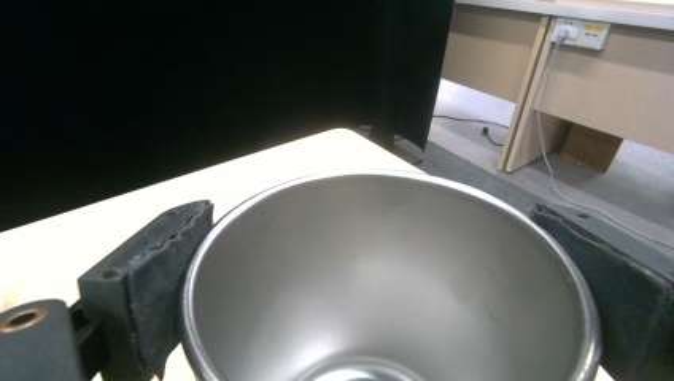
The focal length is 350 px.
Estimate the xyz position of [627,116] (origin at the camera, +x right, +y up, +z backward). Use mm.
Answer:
(1033, 262, -1218)

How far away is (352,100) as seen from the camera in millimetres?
1244

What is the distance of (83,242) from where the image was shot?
1.186 feet

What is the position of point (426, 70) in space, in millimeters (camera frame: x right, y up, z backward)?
(365, 484, -1394)

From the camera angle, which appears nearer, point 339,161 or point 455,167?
point 339,161

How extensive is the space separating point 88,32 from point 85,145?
0.244 m

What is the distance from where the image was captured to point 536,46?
133.8 centimetres

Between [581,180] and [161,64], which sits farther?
[581,180]

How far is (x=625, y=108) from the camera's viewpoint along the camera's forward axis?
1.214 metres

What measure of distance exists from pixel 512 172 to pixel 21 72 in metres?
1.806

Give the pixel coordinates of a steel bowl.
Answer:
(388, 278)

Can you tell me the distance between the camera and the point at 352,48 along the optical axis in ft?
3.748

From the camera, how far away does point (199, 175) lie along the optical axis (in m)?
0.463

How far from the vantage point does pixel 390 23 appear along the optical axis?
3.894 feet

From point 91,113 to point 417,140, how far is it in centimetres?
122.9

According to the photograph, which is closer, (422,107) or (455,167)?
(422,107)

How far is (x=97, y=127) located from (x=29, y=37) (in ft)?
0.658

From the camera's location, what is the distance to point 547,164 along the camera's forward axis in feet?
5.562
